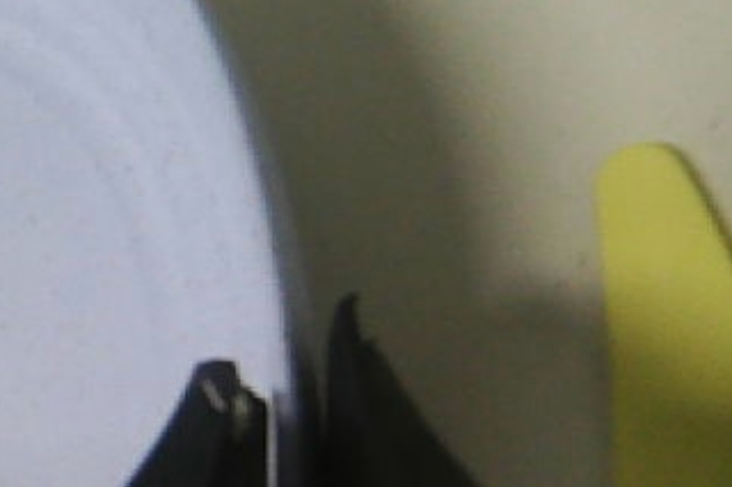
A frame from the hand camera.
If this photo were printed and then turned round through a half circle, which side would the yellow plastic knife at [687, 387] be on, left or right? left
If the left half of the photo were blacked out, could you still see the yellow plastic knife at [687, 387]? yes
